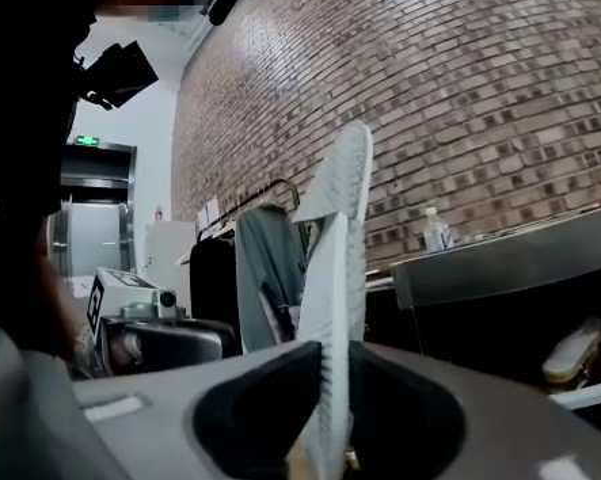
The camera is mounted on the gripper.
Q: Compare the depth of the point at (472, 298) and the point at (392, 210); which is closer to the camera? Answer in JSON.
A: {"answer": "point at (472, 298)"}
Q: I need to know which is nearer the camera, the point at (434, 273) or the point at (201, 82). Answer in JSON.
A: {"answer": "point at (434, 273)"}
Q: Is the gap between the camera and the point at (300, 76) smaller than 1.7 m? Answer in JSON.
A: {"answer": true}
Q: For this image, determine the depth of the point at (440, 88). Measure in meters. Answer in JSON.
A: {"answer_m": 0.598}
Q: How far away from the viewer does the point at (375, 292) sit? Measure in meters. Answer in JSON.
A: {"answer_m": 0.362}
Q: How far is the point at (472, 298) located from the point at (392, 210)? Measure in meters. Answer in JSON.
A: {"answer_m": 0.583}
